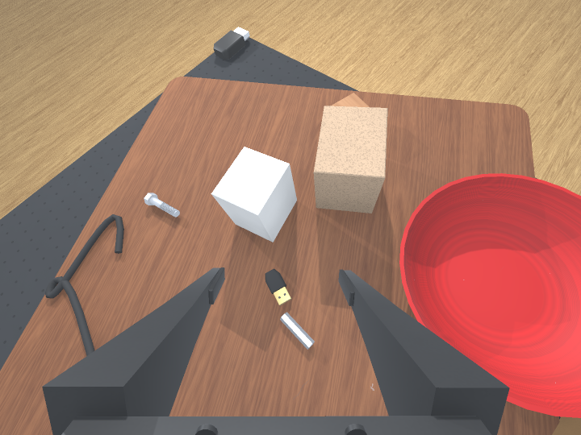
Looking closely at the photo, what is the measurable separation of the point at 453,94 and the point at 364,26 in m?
0.762

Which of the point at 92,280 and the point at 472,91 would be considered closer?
the point at 92,280

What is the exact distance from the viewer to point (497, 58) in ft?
4.875

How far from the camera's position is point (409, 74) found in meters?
1.514

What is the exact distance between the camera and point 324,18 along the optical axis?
1.812 metres

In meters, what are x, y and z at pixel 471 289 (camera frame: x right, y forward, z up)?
(0.151, 0.223, -0.060)

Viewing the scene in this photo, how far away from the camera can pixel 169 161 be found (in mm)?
322

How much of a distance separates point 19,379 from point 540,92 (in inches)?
80.26

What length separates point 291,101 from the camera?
339 mm

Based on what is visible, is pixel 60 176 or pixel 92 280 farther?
pixel 60 176

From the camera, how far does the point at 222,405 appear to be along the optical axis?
0.214 m

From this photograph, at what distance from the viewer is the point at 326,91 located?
33.9 cm

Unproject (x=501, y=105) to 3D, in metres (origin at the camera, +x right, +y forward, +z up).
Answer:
(0.236, 0.299, 0.126)

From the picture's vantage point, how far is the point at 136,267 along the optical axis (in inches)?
10.68

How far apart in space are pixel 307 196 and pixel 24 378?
0.308 m

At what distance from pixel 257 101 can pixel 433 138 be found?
216 mm

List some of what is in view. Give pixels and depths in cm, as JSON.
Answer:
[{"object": "plug", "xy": [277, 286], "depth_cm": 23.8}, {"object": "box", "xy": [350, 158], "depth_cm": 21.5}, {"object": "bowl", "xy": [503, 282], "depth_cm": 22.2}, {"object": "block", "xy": [257, 192], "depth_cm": 21.2}, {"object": "bolt", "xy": [160, 205], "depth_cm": 28.7}]

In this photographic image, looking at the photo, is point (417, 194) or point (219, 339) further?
point (417, 194)
